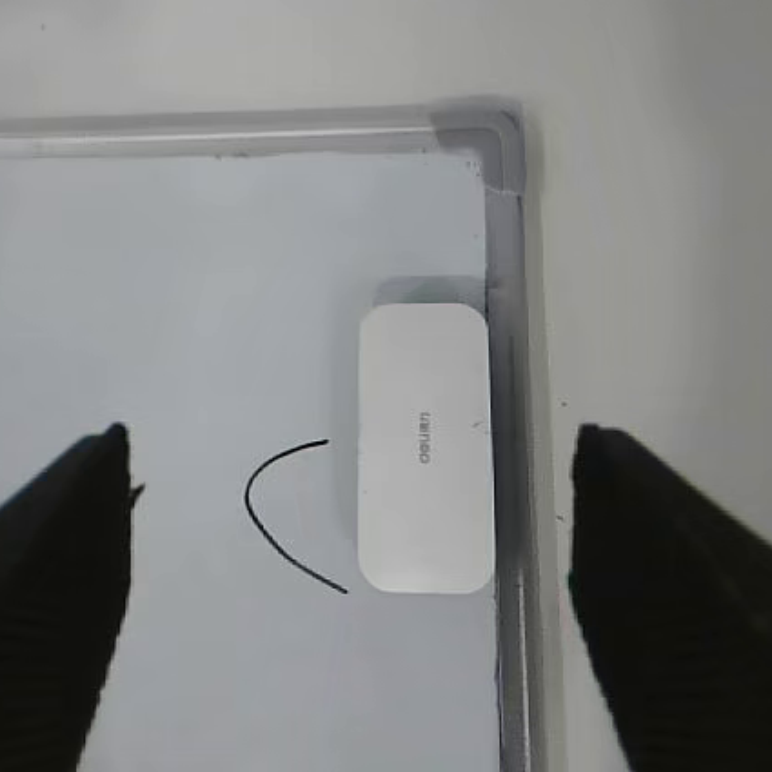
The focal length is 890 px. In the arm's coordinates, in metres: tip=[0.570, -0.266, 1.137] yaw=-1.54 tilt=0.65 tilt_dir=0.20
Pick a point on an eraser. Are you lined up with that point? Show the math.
Eraser: pixel (424, 447)
Where the gripper would land if it went straight down: (414, 494)
Gap right in the image: about 0.005 m
Gap up in the image: about 0.021 m
Image right, in the arm's axes = (cos(yaw), sin(yaw)) = (cos(-1.54), sin(-1.54)) = (0.031, -1.000)
Image up, in the arm's axes = (-sin(yaw), cos(yaw)) = (1.000, 0.031)
Move = gap right * image right + gap up * image up = 0.005 * (0.031, -1.000) + 0.021 * (1.000, 0.031) = (0.021, -0.004) m
Goal = tip + move = (0.570, -0.266) + (0.021, -0.004) = (0.591, -0.270) m
Distance to move = sqrt(0.021^2 + (-0.004)^2) = 0.021 m
Lined up (within 0.02 m)? 0.021 >= 0.02, so no
